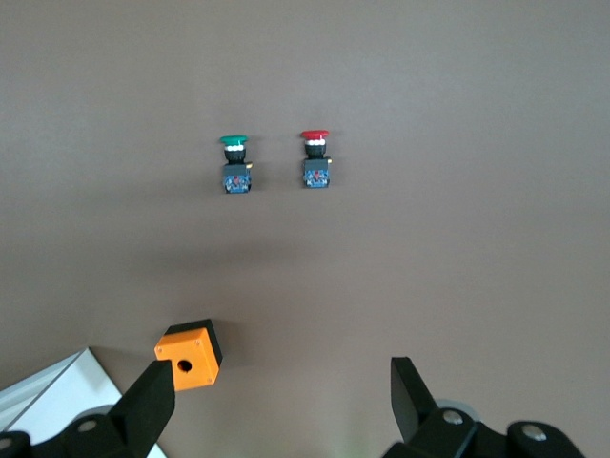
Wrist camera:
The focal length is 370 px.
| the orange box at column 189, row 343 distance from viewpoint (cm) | 54.5 |
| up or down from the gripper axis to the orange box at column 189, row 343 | down |
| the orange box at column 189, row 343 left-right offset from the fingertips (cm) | 16.1 to the left |
